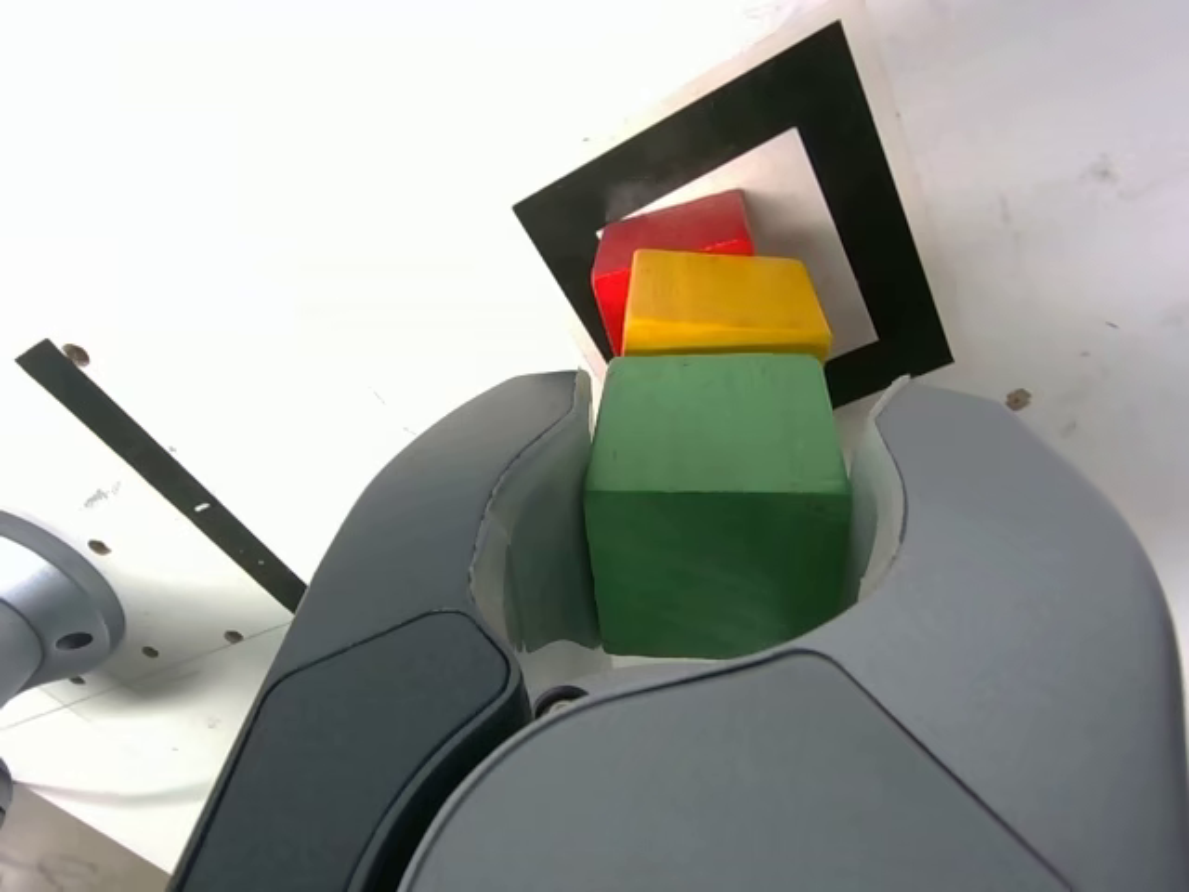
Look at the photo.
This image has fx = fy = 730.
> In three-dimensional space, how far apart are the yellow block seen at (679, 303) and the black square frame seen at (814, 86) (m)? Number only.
0.083
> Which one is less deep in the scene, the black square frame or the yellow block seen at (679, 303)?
yellow block
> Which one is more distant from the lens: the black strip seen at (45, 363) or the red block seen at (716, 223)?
black strip
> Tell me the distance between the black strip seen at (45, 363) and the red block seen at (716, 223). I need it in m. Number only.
0.242
